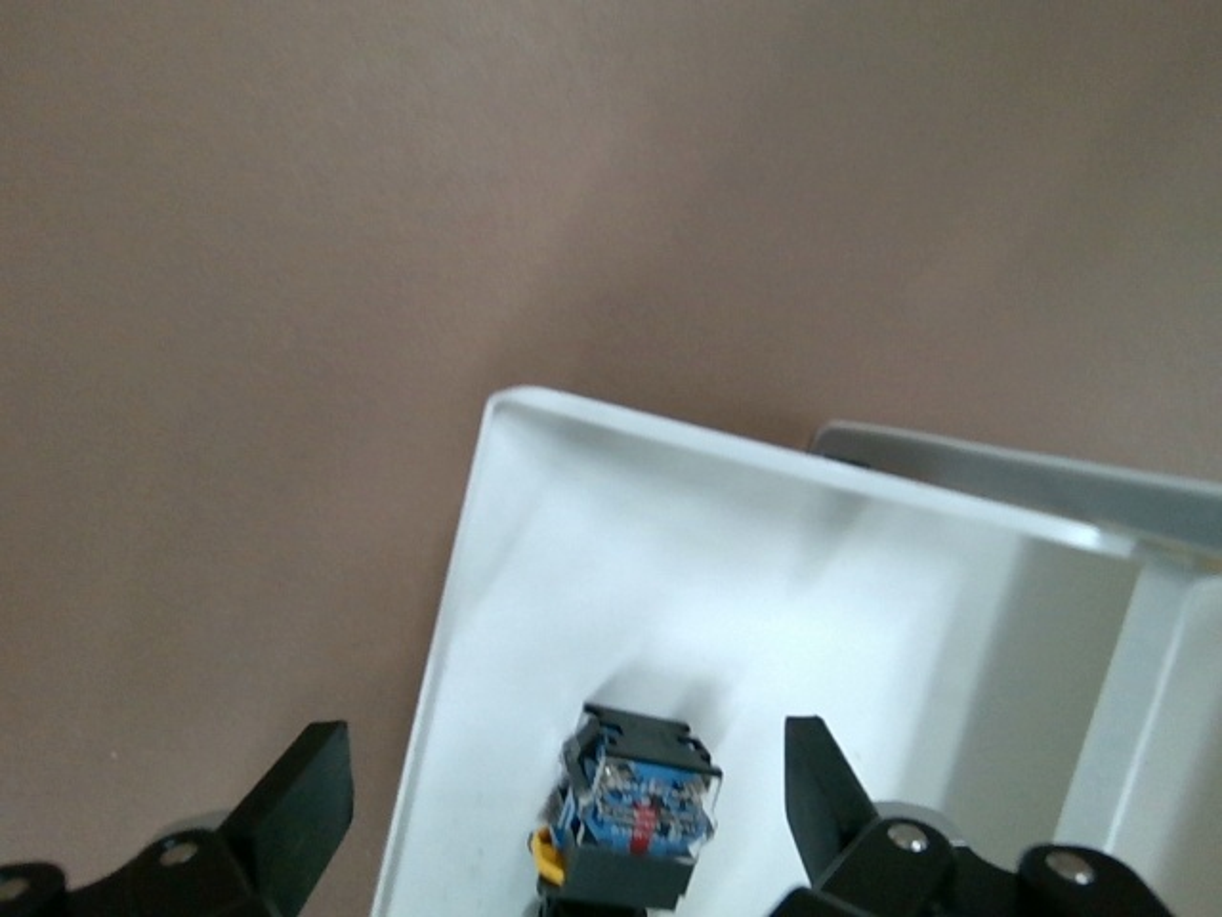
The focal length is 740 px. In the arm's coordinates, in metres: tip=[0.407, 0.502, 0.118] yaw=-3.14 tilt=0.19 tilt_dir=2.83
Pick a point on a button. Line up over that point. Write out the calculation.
Button: at (642, 801)
Spot straight below the gripper: (551, 668)
Offset right in the image ≈ 0.019 m
Offset up in the image ≈ -0.026 m
Image right, in the arm's axes = (cos(yaw), sin(yaw)) = (cos(-3.14), sin(-3.14)) = (-1.000, -0.002)
Image up, in the arm's axes = (-sin(yaw), cos(yaw)) = (0.002, -1.000)
Move = offset right × image right + offset up × image up = 0.019 × (-1.000, -0.002) + (-0.026) × (0.002, -1.000) = (-0.019, 0.026) m
Target = tip + move = (0.407, 0.502) + (-0.019, 0.026) = (0.388, 0.528) m
Length of the move = √((-0.019)² + 0.026²) = 0.032 m
Lined up to begin with (within 0.02 m)? 0.032 ≥ 0.02, so no
